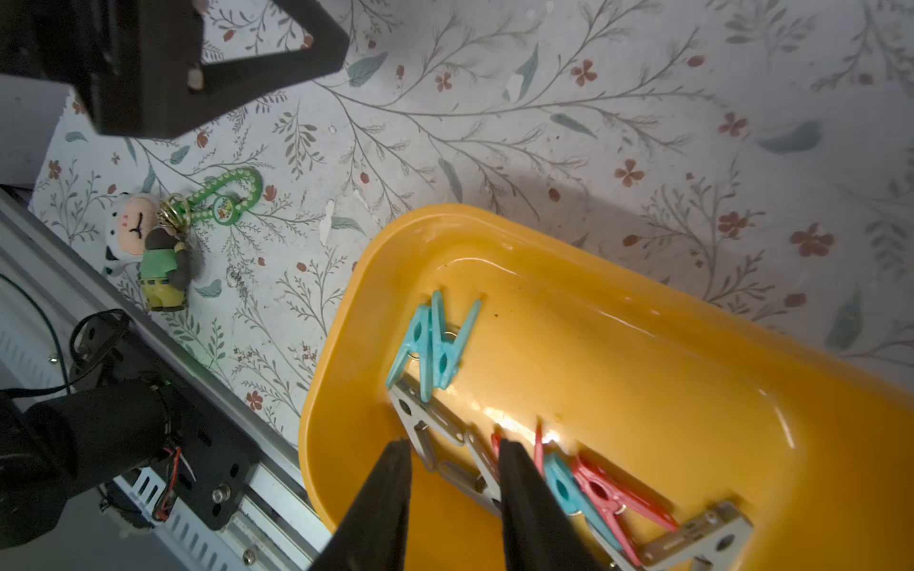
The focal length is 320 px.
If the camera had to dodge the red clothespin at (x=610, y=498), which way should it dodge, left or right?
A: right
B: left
B
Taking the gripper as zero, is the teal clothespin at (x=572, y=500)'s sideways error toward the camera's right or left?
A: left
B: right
B
